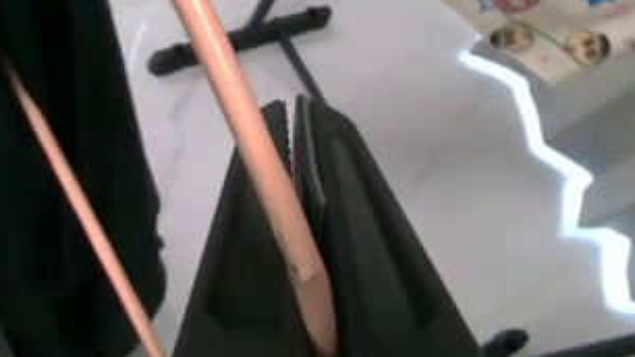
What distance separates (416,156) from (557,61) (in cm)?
60.1

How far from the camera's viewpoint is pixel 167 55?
3.729 feet

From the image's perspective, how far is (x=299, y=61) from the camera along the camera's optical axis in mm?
1275

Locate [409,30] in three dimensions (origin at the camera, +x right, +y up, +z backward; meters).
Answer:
(0.190, 0.313, -1.415)

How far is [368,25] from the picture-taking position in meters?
1.381

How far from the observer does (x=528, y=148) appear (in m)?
1.424

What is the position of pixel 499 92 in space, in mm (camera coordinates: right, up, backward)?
(376, 184, -1445)

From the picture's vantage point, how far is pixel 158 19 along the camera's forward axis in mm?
1178

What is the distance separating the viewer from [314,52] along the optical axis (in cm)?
130.6

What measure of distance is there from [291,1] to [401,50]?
9.85 inches

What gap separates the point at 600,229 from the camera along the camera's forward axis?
142.5 cm

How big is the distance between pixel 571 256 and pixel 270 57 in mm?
703

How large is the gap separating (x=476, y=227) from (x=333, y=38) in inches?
18.04

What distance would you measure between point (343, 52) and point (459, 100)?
0.863ft

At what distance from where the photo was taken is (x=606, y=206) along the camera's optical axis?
1.452 meters

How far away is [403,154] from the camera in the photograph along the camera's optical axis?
4.287 ft

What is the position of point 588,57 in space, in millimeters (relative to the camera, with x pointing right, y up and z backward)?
(277, 127, -716)
